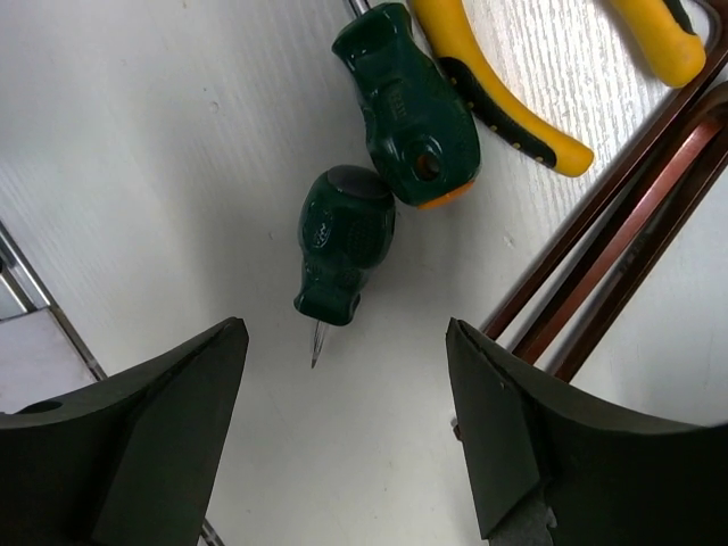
What's the camera depth reading for the spot at [452, 275] (inches)? Digits only.

7.2

What is the depth value of the spot at [708, 290] (inches)? Digits only.

6.5

From where this photo was taken, how far away is the spot at [216, 512] (inches)? Digits only.

11.5

Compute the depth of the spot at [582, 283] in camera coordinates. I need it in inches. Digits only.

6.5

Depth check: which is nearer the camera, the spot at [646, 201] or the spot at [188, 526]?

spot at [188, 526]

